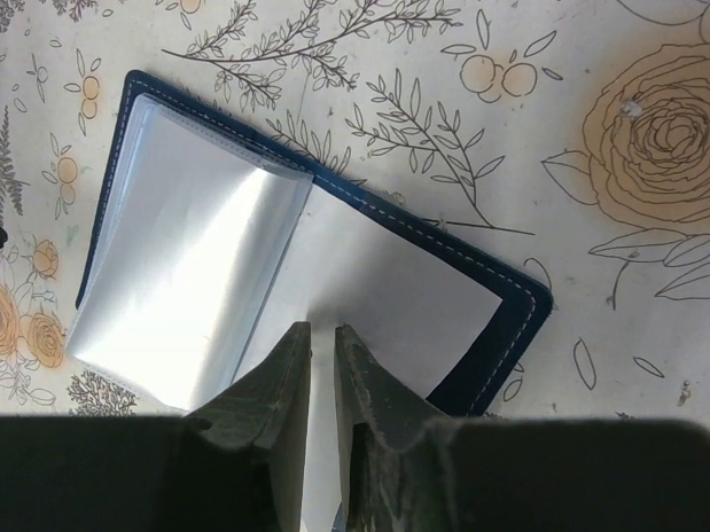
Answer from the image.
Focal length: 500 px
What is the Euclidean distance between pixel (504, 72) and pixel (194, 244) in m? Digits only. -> 0.100
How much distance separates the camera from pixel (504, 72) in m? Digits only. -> 0.127
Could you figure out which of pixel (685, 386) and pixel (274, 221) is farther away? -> pixel (274, 221)
